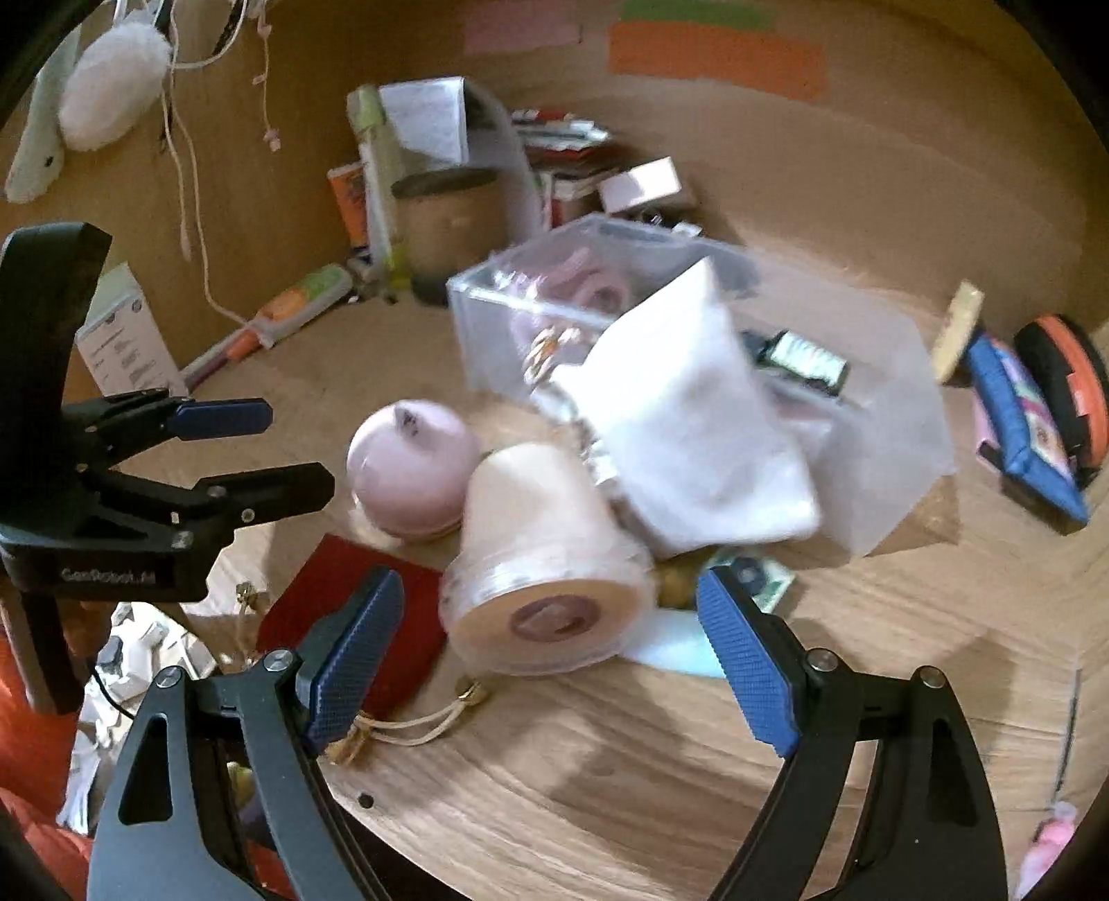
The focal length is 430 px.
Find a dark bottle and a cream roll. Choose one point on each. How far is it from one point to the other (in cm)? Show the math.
Dark bottle: at (808, 357), depth ≈ 21.3 cm
Cream roll: at (548, 555), depth ≈ 10.8 cm
Gap across the image ≈ 17.5 cm
Depth gap = 21.3 - 10.8 = 10.5 cm
Distance = √(gap across the image² + depth gap²) = √(17.5² + 10.5²) = 20.4 cm
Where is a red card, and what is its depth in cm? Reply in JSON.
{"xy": [312, 590], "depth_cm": 16.4}
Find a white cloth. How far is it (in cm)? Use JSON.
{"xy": [694, 430], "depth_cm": 13.9}
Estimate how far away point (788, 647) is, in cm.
7.2
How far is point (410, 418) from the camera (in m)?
0.167
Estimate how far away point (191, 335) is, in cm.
28.8
